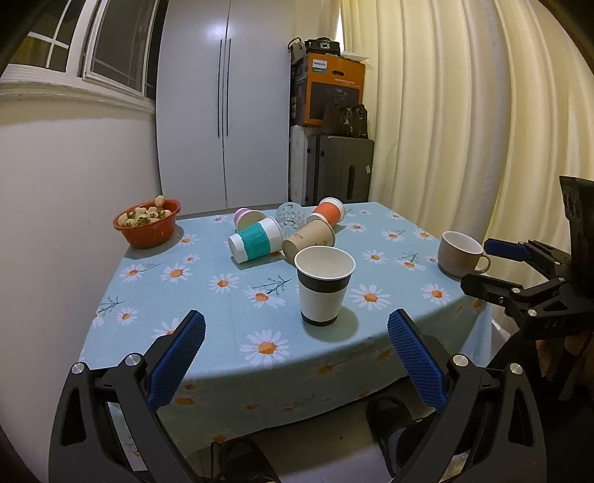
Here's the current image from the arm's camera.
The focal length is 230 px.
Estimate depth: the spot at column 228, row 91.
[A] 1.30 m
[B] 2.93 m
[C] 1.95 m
A
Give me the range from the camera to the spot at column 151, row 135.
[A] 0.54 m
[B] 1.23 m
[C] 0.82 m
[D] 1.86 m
B
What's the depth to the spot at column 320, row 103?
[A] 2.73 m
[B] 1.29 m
B
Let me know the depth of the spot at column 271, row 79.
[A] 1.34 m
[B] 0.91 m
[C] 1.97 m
A
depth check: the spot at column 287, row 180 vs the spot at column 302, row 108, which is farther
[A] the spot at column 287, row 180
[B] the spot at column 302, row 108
A
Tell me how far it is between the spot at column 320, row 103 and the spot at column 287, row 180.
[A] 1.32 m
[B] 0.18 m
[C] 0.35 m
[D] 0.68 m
D
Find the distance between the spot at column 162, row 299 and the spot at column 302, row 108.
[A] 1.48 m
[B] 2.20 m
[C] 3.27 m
A
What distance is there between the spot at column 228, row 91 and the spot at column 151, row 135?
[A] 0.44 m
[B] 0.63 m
B
